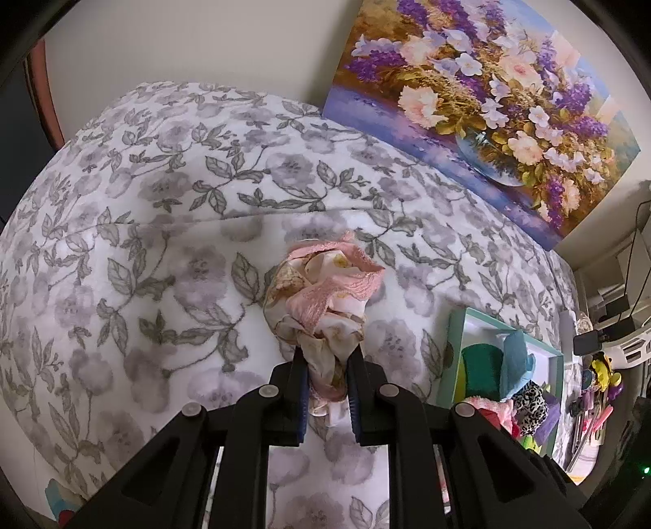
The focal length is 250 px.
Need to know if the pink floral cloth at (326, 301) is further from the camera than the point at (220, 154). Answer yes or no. No.
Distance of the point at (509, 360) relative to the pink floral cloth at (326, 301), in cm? 26.3 cm.
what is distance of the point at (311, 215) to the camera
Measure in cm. 26.1 cm.
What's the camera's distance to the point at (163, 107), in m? 0.310 m.
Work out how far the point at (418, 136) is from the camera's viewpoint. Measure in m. 0.351 m.
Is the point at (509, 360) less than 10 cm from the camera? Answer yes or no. No.
